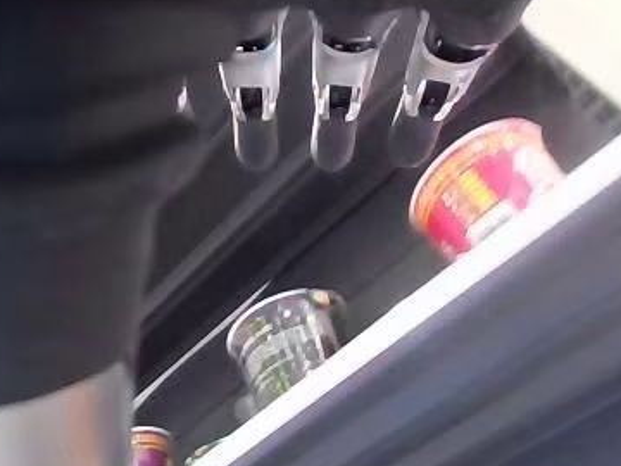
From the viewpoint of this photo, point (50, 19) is 44 millimeters away.
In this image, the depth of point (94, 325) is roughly 63 millimeters.
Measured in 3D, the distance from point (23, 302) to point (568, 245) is 239 millimeters.
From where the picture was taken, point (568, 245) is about 244 millimeters away.
